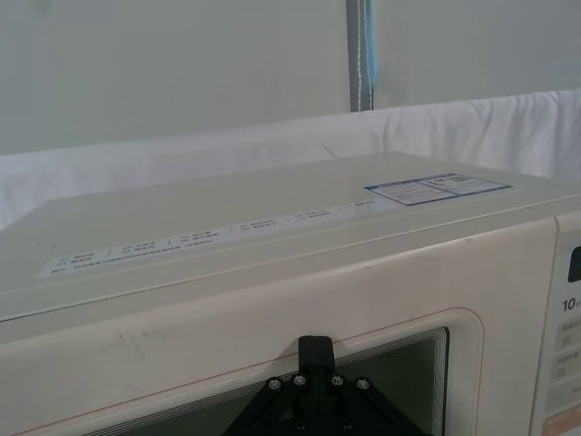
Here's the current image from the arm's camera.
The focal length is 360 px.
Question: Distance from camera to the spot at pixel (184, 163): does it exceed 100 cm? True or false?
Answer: false

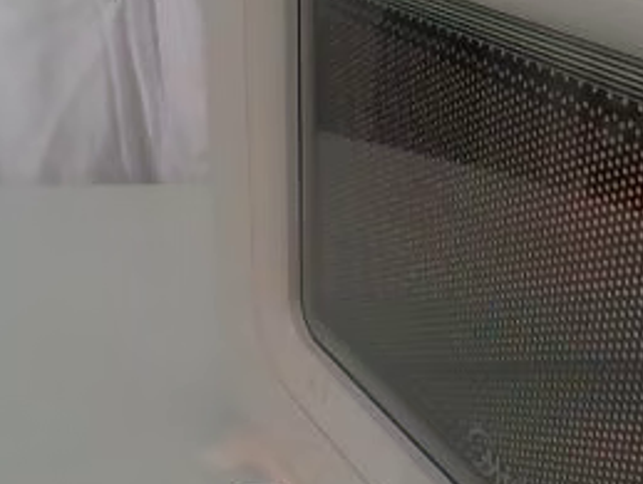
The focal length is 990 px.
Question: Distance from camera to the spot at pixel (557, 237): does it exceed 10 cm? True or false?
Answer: true

